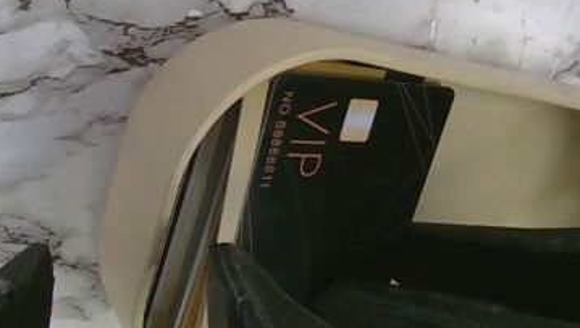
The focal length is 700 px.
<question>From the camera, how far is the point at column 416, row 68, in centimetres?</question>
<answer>Roughly 16.7 centimetres.</answer>
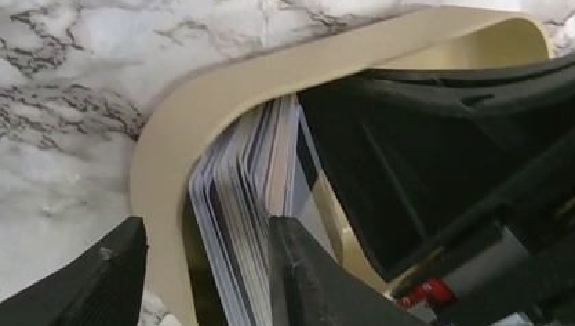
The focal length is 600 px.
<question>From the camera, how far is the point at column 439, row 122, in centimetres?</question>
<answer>Roughly 17.7 centimetres.</answer>
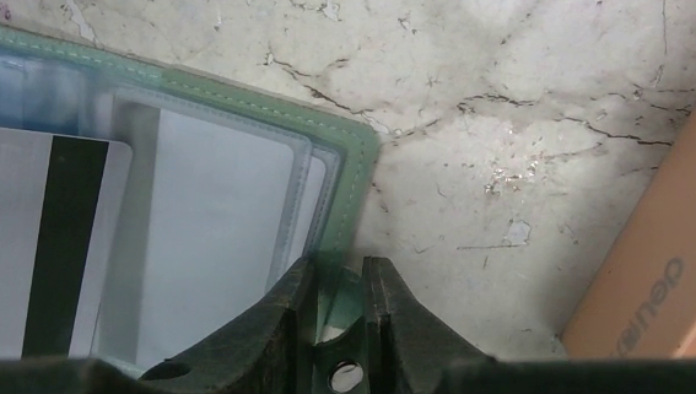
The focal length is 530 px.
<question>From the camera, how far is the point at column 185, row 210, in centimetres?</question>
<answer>Roughly 15.0 centimetres.</answer>
